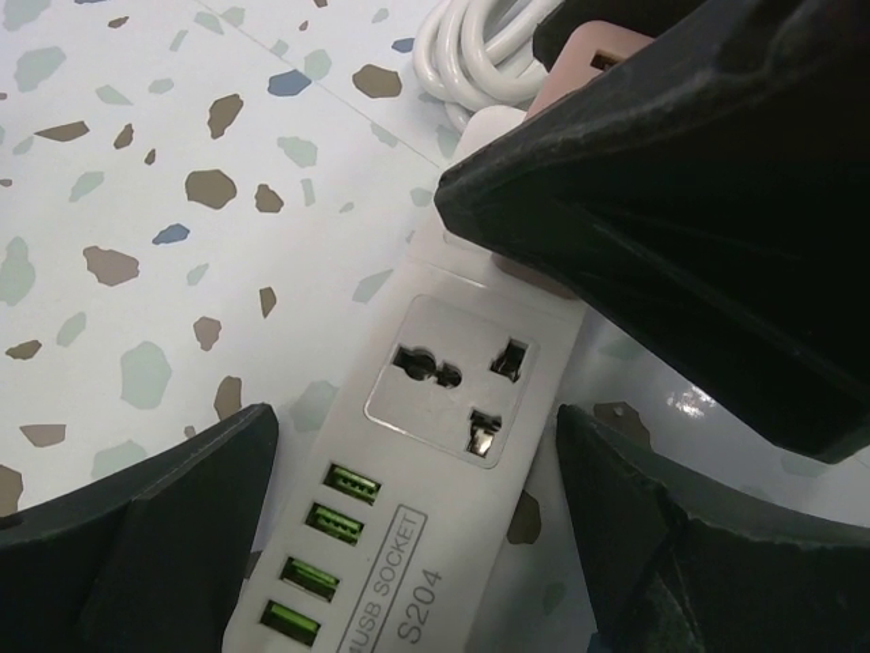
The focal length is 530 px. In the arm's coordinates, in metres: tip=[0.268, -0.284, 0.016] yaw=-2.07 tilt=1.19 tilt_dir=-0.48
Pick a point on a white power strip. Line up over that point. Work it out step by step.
White power strip: at (378, 557)
Going straight down, the gripper lands at: (414, 418)
Gap right in the picture: about -0.005 m
Gap up in the picture: about -0.035 m
Picture right, in the arm's axes = (cos(yaw), sin(yaw)) = (cos(-2.07), sin(-2.07)) = (-0.479, -0.878)
Picture up, in the arm's axes = (-sin(yaw), cos(yaw)) = (0.878, -0.479)
Move = gap right * picture right + gap up * picture up = -0.005 * (-0.479, -0.878) + (-0.035) * (0.878, -0.479) = (-0.028, 0.021) m
New position = tip + move = (0.268, -0.284) + (-0.028, 0.021) = (0.240, -0.263) m
Distance to move = sqrt((-0.028)^2 + 0.021^2) = 0.035 m
Lined up already (within 0.02 m)? 0.035 >= 0.02, so no
